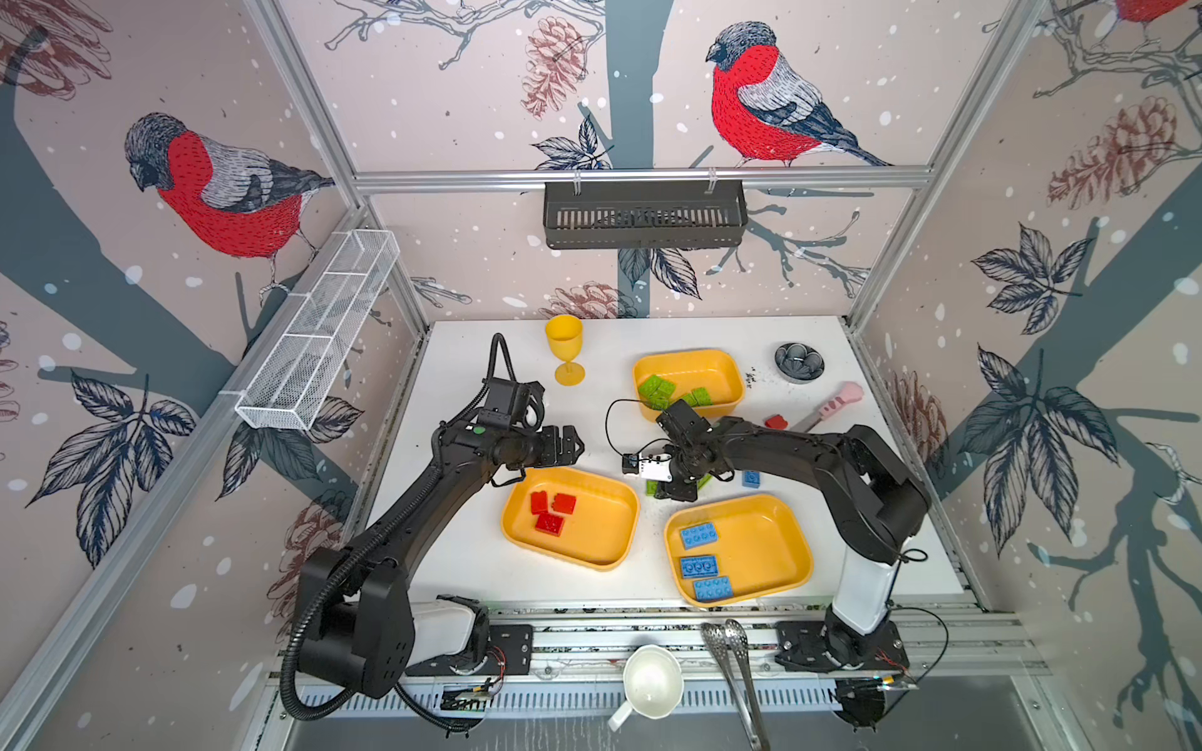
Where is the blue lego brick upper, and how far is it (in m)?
(701, 566), 0.812 m
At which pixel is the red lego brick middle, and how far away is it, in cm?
(561, 503), 90.7 cm
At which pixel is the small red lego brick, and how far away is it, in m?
(538, 500), 0.917 m
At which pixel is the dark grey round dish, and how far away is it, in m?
(796, 361), 1.133 m
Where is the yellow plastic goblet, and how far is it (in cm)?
(564, 333), 105.6 cm
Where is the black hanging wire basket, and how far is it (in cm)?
(576, 217), 97.2 cm
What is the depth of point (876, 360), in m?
1.203
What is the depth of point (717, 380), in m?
1.103
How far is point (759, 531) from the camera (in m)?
0.862
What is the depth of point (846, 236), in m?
1.102
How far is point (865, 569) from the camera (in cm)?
55.3
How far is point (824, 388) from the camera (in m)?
1.087
